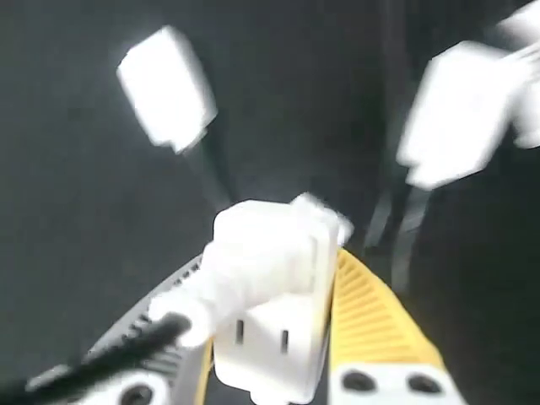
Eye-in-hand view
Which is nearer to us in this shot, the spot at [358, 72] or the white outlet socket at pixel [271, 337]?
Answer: white outlet socket at pixel [271, 337]
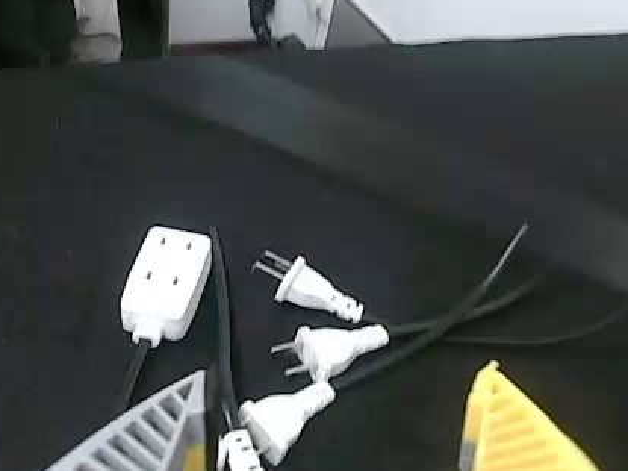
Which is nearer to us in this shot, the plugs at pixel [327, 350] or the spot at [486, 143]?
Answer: plugs at pixel [327, 350]
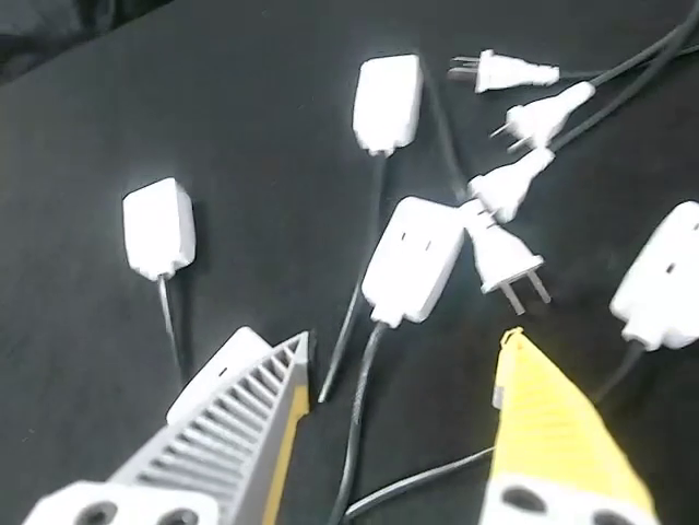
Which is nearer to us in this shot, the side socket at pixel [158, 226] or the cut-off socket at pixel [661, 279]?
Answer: cut-off socket
